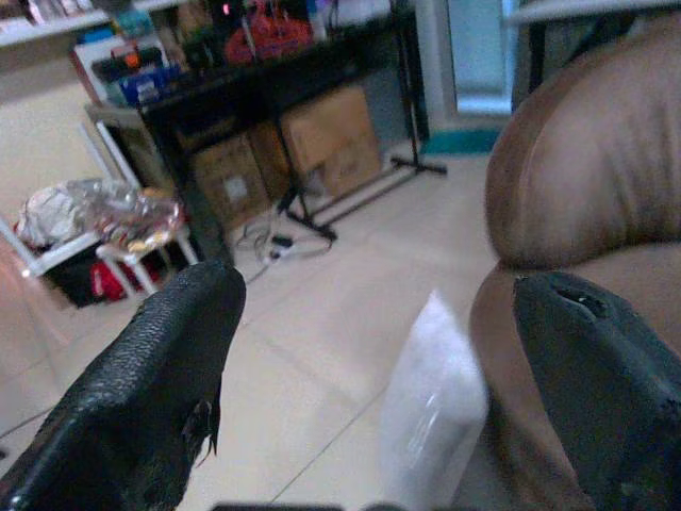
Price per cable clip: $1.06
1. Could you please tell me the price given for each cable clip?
$1.06
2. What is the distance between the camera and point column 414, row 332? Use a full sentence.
Looking through the camera, point column 414, row 332 is about 0.770 meters away.
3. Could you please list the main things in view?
Gripper fingers, white object, brown padded seat, dark table, cardboard boxes, cables, small stool, plastic bags
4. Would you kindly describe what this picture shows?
A tilted, slightly blurry view of a tiled room shows two dark gripper fingers in front, a white object between them, a brown padded seat on the right, and a dark table with cardboard boxes beneath it.
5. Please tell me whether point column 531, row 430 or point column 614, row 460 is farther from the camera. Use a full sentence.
For point column 531, row 430 versus point column 614, row 460, the deeper object is point column 531, row 430.
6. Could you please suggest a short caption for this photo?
Gripper view of a cluttered room
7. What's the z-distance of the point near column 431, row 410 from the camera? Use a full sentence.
The camera is separated from the point near column 431, row 410 by 0.665 meters.
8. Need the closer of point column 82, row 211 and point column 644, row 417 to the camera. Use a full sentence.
Comparing point column 82, row 211 with point column 644, row 417, the nearer to the camera is point column 644, row 417.
